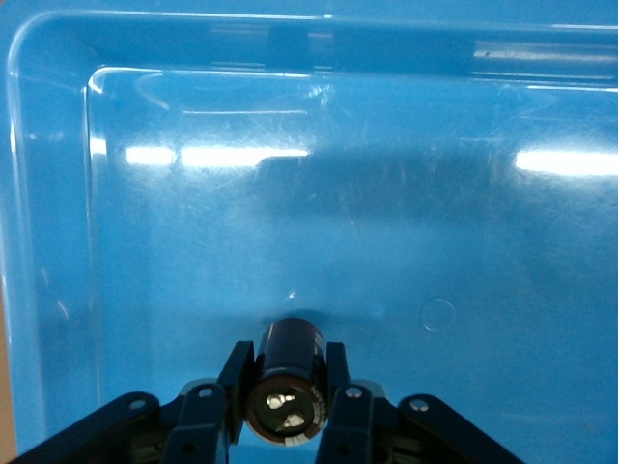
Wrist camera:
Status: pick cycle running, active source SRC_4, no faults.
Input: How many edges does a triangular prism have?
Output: Nine edges
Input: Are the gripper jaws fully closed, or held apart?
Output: Held apart, around an object
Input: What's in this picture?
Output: A black two-fingered gripper is holding a dark cylindrical part with two metal terminals over a shiny blue plastic bin.
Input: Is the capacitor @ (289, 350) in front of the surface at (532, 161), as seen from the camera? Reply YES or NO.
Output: YES
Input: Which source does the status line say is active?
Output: The active source is SRC_4.
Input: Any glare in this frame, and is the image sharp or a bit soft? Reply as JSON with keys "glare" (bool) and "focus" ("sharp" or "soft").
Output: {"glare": true, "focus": "soft"}
